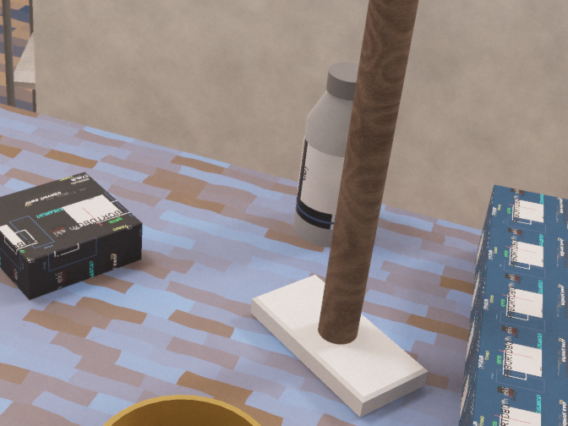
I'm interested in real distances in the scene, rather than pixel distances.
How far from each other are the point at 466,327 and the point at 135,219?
22.3 cm

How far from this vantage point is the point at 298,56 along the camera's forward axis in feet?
3.399

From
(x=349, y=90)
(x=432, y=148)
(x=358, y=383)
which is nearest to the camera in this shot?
(x=358, y=383)

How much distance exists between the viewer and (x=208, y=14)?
104.6cm

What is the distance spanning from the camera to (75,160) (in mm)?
772

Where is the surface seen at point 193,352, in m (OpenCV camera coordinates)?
(-0.054, 0.082, 0.606)

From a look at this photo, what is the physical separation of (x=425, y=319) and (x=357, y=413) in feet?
0.343

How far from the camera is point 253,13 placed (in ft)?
3.374

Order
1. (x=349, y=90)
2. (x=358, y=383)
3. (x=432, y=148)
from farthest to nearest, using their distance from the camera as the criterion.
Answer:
(x=432, y=148)
(x=349, y=90)
(x=358, y=383)

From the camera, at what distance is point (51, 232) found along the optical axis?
2.099 ft

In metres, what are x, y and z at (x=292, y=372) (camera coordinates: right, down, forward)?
(0.005, 0.093, 0.600)

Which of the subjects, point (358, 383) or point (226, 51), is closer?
point (358, 383)

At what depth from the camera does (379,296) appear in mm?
669

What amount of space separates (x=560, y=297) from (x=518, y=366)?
2.92 inches

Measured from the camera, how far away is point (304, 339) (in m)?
0.602

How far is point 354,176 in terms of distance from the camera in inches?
21.27

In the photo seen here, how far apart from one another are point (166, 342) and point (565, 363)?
229 mm

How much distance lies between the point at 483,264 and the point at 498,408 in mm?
150

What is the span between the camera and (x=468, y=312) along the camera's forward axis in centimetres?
66.5

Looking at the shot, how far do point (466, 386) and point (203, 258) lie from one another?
20.1cm

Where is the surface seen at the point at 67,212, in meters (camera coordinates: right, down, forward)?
(-0.140, 0.000, 0.659)
